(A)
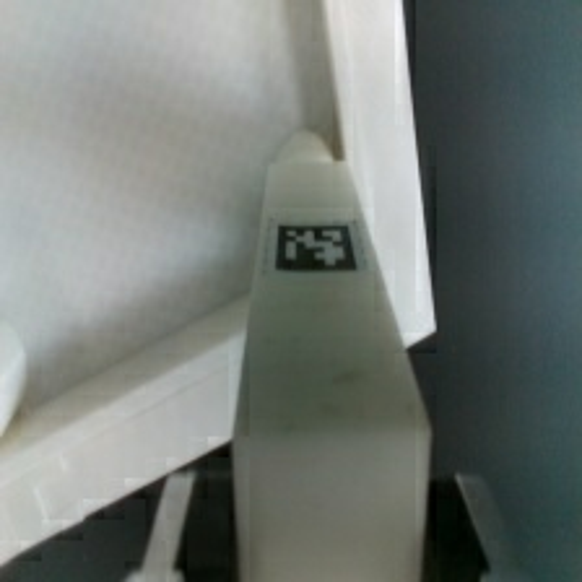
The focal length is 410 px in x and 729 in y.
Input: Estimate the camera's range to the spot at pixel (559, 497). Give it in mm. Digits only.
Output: 235
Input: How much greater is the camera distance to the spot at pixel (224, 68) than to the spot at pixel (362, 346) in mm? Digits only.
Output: 102
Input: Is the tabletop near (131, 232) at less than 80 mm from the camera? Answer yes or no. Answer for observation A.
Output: no
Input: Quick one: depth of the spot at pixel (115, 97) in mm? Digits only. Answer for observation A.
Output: 180
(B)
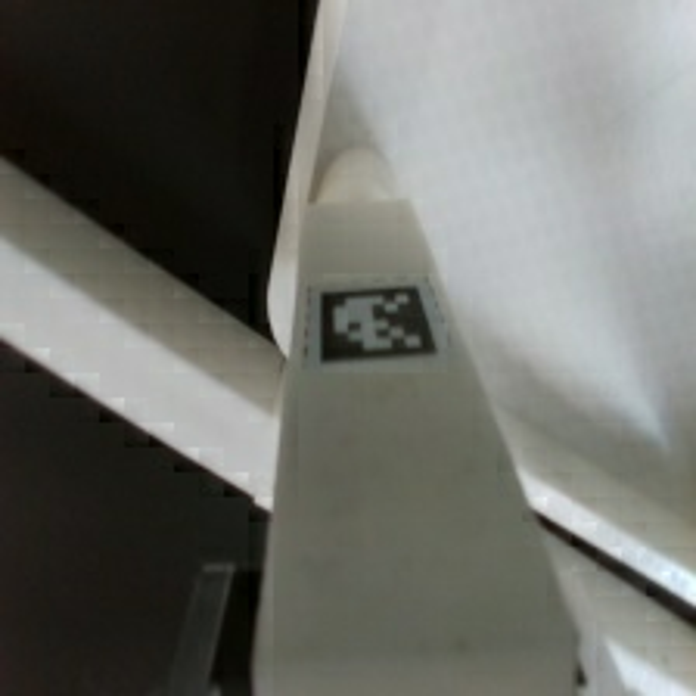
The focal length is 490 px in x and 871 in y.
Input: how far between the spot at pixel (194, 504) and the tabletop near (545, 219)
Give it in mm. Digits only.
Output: 155
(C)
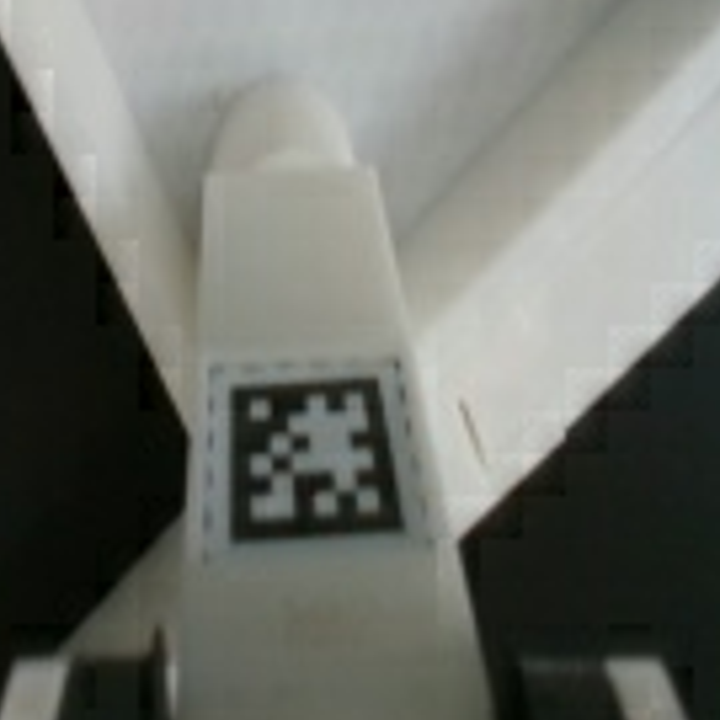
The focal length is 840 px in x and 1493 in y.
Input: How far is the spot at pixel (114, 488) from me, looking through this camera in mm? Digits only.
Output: 197
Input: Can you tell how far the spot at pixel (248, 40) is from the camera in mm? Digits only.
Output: 173
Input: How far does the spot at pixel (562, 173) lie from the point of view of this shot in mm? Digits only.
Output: 168
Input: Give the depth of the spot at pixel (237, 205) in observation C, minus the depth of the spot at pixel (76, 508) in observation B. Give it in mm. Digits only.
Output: -103
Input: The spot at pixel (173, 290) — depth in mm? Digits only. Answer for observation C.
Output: 164
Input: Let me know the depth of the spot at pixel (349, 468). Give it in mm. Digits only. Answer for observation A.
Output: 66
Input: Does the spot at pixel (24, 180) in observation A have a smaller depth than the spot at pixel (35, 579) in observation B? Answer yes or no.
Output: yes
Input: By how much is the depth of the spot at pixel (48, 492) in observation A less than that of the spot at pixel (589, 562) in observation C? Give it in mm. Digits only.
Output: 32
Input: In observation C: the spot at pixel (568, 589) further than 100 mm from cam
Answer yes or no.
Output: yes
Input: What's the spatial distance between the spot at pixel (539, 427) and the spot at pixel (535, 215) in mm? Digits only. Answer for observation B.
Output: 49
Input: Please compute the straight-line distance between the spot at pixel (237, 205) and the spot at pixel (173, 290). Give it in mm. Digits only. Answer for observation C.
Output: 58
